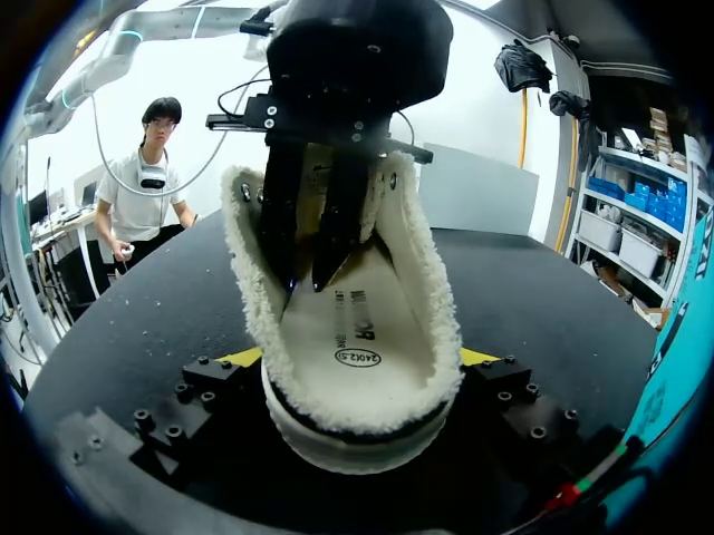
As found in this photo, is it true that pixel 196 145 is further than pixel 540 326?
Yes

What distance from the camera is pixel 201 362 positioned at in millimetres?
69

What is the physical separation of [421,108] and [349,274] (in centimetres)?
156.1

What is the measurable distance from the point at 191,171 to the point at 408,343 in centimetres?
171.2

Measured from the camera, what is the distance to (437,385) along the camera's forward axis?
67mm

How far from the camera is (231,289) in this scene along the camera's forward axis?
6.70 inches

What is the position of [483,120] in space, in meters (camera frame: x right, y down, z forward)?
(0.888, -1.034, 1.267)

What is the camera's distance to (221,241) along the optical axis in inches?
10.53

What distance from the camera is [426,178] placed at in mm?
343

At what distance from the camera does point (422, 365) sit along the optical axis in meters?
0.083

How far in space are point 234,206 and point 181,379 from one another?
9.6 centimetres

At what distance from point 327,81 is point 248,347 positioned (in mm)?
142

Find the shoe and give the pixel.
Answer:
[430, 334]

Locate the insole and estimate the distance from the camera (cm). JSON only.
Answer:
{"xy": [357, 334], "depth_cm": 10.5}

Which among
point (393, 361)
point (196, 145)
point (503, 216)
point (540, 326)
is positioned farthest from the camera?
point (196, 145)

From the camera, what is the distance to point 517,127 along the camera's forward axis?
126.5 cm

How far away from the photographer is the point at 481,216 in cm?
38.5

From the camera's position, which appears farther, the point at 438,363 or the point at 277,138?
the point at 277,138

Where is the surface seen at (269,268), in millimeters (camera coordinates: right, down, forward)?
(-50, 1, 126)
